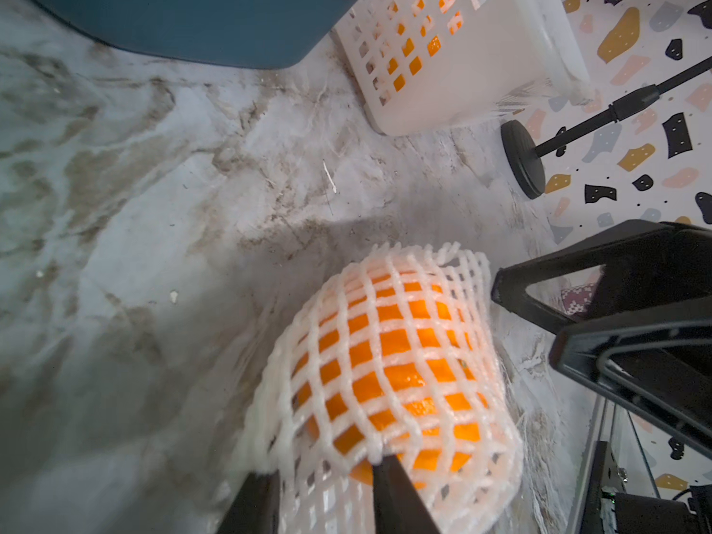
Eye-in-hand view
Prompt: Which of these two is further from the camera: point (x=338, y=462), point (x=451, y=184)? Answer in a sentence.
Response: Between point (x=451, y=184) and point (x=338, y=462), the one that lies farther from the camera is point (x=451, y=184).

Prompt: How far away from the viewer does point (x=638, y=60) sit? Round it. Answer in a sentence.
Response: In camera coordinates, point (x=638, y=60) has a depth of 51 cm.

Prompt: Compute the depth of point (x=106, y=435) in camera coordinates. Round it. Answer in a sentence.
Response: Point (x=106, y=435) sits 8 cm from the camera.

Prompt: For the log: distance between point (x=392, y=182) and point (x=638, y=60)? Round it. Answer in a sentence.
Response: The Euclidean distance from point (x=392, y=182) to point (x=638, y=60) measures 52 cm.

Prompt: What is the distance between the camera and point (x=697, y=218)? Round it. Answer in a sentence.
Response: From the lens, point (x=697, y=218) is about 51 cm away.

Prompt: What is the depth value of point (x=637, y=391)? Round it. Answer in a sentence.
Response: Point (x=637, y=391) appears at a camera distance of 12 cm.

